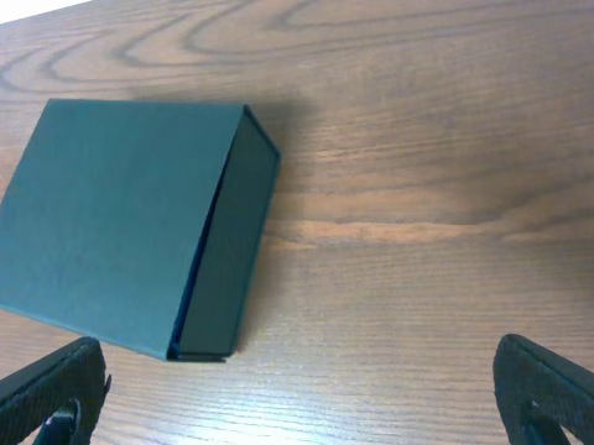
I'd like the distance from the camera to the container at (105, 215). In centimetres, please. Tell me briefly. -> From the lens, the container at (105, 215) is about 28.7 cm away.
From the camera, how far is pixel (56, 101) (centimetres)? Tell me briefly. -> From the lens, pixel (56, 101) is about 34.9 cm away.
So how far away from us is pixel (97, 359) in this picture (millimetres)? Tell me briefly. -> Seen from the camera, pixel (97, 359) lies at a depth of 93 mm.
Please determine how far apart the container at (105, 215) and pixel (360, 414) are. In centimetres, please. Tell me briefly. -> The distance of the container at (105, 215) from pixel (360, 414) is about 23.0 cm.
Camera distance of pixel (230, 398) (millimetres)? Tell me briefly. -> Seen from the camera, pixel (230, 398) lies at a depth of 311 mm.
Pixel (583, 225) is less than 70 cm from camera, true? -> yes
